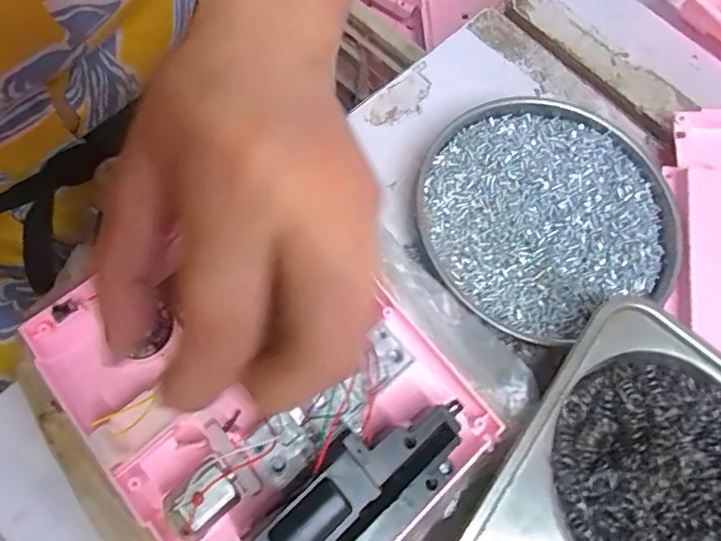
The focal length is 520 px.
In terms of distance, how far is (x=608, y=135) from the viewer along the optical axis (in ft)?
0.97

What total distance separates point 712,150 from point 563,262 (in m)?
0.14

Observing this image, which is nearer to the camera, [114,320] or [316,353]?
[316,353]

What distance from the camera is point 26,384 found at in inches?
8.42

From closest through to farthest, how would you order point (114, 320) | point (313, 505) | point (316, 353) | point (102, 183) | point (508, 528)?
point (316, 353)
point (114, 320)
point (313, 505)
point (508, 528)
point (102, 183)

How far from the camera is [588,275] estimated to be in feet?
0.93

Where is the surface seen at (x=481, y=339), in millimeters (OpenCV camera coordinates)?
(54, 30, 246)

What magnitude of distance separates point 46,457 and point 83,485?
5.3 cm

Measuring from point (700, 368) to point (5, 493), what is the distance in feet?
1.03

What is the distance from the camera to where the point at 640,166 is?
0.961ft

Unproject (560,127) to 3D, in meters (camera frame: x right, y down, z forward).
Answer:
(0.115, -0.084, 0.300)

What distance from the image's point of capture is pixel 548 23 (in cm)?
33.1

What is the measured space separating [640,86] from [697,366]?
0.17 meters

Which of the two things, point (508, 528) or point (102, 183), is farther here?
point (102, 183)

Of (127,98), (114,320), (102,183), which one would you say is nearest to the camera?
(114,320)

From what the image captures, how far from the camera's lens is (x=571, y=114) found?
0.981 feet

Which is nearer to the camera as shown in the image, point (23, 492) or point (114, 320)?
point (114, 320)

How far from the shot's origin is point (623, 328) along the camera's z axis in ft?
0.80

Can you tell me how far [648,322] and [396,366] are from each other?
11.5cm

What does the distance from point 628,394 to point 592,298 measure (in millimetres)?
53

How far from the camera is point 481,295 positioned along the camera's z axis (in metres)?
0.27

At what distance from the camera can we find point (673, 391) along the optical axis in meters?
0.24

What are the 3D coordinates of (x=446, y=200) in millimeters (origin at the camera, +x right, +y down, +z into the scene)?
(46, -39, 284)
